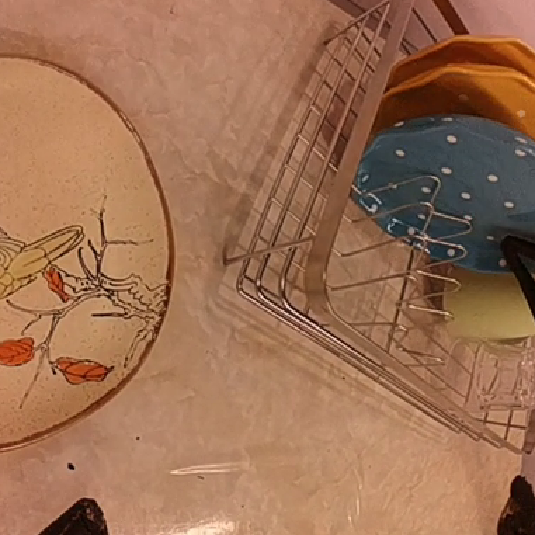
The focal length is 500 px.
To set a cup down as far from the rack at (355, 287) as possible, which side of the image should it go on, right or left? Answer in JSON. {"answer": "left"}
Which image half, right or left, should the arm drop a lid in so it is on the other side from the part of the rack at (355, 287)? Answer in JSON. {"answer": "left"}
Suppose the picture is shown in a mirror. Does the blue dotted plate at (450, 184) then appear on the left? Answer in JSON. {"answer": "yes"}
